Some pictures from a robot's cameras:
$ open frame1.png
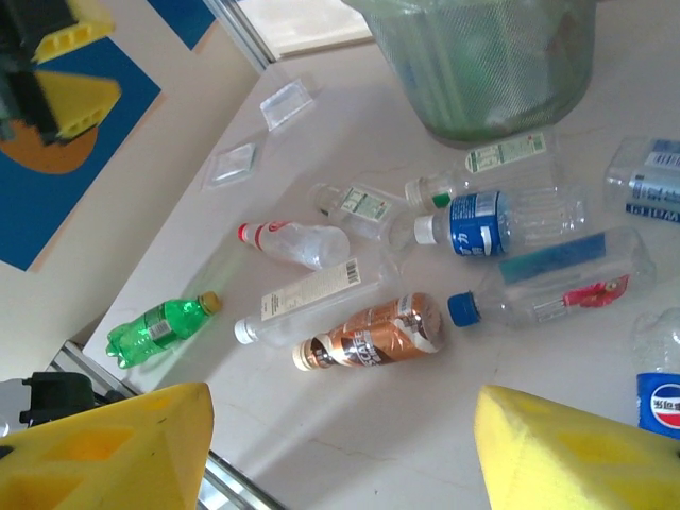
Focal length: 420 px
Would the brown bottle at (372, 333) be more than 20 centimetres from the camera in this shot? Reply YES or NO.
YES
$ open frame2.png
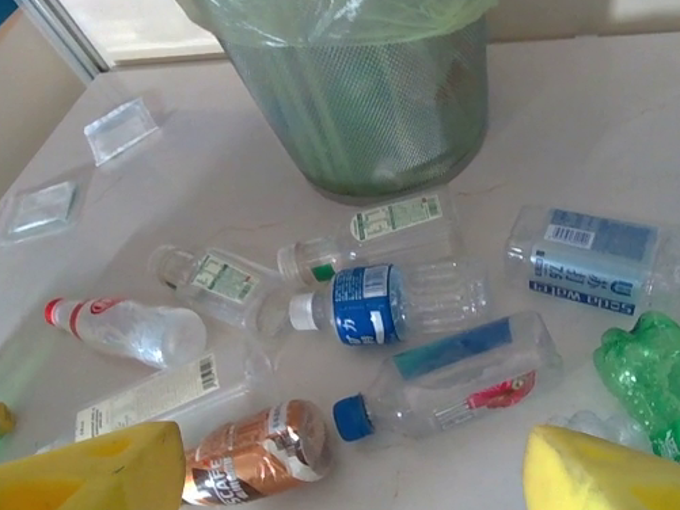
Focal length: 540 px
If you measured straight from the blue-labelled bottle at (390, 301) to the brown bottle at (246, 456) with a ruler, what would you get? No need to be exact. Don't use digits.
Fifteen centimetres
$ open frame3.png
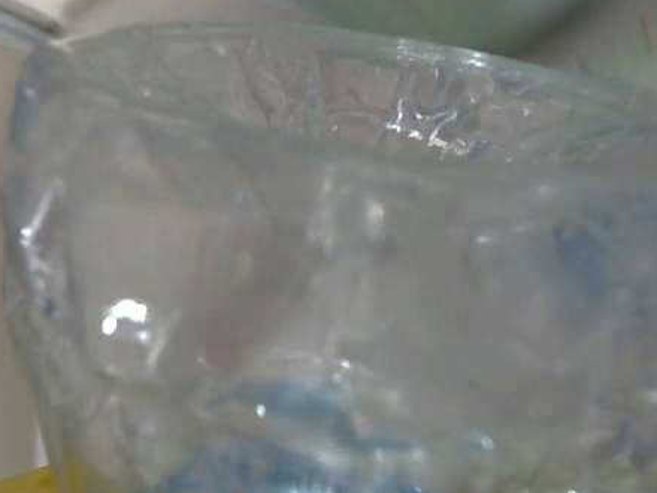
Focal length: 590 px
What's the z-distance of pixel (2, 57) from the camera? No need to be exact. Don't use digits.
Seventy-four centimetres
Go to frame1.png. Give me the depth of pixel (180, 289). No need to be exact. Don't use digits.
Sixty-seven centimetres
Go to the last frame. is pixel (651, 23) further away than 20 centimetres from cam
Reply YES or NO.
YES
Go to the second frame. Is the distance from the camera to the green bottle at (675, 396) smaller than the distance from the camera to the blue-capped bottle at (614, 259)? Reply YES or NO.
YES
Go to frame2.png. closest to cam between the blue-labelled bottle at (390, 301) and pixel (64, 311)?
The blue-labelled bottle at (390, 301)
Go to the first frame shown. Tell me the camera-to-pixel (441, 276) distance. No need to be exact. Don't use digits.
Forty-five centimetres
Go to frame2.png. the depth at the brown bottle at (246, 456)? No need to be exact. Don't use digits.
Thirty-seven centimetres
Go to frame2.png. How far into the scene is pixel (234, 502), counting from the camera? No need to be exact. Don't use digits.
Thirty-eight centimetres
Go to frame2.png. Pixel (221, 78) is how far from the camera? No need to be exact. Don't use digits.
Seventy-seven centimetres
